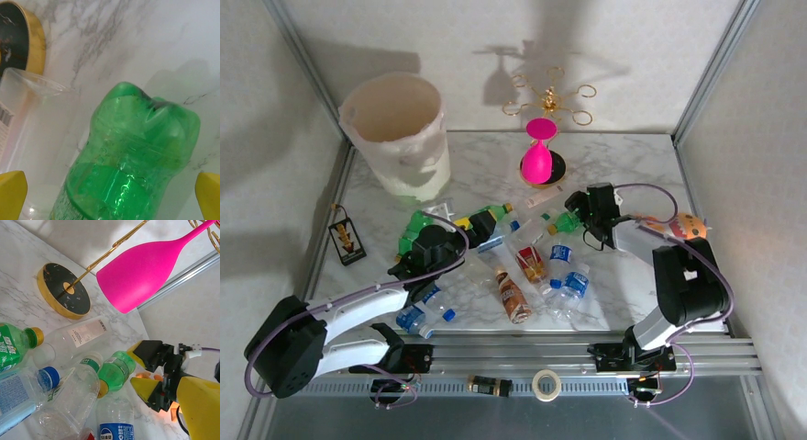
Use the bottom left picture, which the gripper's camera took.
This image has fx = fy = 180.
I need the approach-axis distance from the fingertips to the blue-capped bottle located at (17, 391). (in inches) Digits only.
2.5
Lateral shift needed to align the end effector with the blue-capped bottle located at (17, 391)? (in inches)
left by 2.9
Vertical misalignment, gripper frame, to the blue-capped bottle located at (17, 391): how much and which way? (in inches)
down by 3.1
